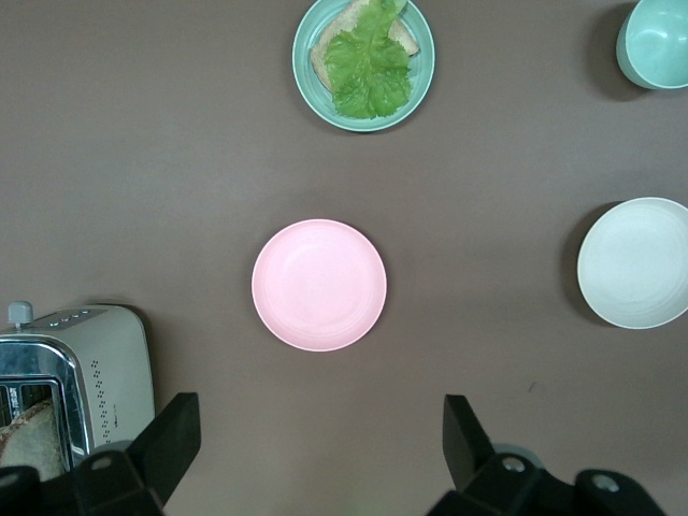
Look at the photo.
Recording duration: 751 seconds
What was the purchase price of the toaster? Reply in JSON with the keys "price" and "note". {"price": null, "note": "The photo can't show what the toaster cost."}
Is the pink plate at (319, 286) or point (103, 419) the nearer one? point (103, 419)
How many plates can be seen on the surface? There are three plates.
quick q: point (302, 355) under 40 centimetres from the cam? No
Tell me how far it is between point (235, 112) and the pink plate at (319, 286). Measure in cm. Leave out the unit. 28.5
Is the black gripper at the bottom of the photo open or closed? The gripper is open.
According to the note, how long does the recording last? 751 seconds
